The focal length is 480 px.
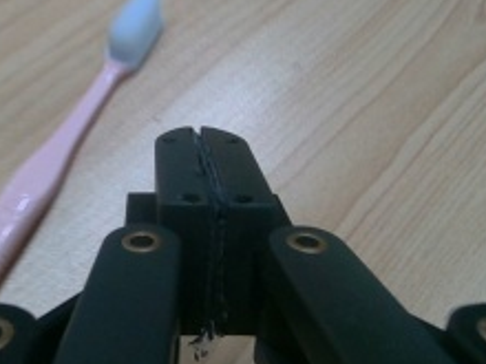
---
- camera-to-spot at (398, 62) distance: 190 mm.
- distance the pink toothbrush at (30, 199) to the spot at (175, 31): 82 mm.
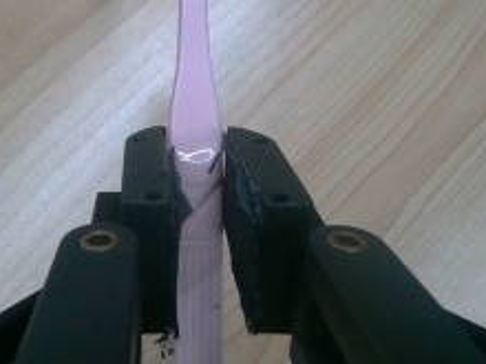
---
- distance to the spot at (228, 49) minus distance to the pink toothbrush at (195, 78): 96 mm.
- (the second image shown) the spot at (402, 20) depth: 215 mm.
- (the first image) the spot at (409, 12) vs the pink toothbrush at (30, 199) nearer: The pink toothbrush at (30, 199).
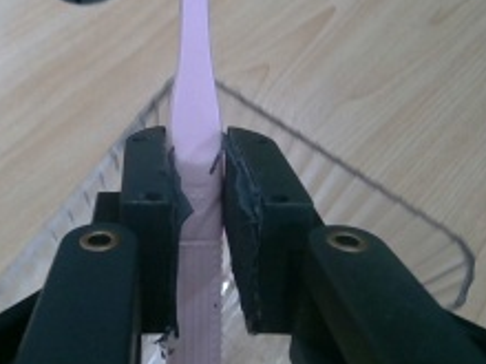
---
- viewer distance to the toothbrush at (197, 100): 99 mm.
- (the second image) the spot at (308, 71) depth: 200 mm.
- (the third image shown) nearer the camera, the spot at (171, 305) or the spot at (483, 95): The spot at (171, 305).
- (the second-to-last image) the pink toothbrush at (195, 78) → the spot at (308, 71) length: 110 mm.
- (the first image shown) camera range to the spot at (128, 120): 155 mm.
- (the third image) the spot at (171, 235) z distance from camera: 83 mm.
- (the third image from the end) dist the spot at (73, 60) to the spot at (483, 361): 147 mm.
